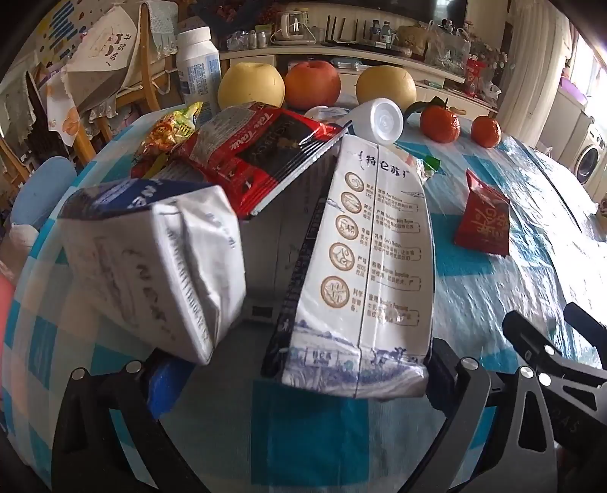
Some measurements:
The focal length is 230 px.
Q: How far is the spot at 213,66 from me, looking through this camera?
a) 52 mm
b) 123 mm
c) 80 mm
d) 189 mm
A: d) 189 mm
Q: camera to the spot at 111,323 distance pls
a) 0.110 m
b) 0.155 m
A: a) 0.110 m
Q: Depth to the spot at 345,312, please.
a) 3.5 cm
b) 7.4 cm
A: b) 7.4 cm
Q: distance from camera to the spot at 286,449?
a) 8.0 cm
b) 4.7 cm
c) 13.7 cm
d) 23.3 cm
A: a) 8.0 cm
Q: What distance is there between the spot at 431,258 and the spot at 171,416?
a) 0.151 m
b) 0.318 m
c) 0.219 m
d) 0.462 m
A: a) 0.151 m
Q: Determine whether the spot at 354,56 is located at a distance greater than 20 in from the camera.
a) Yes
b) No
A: a) Yes
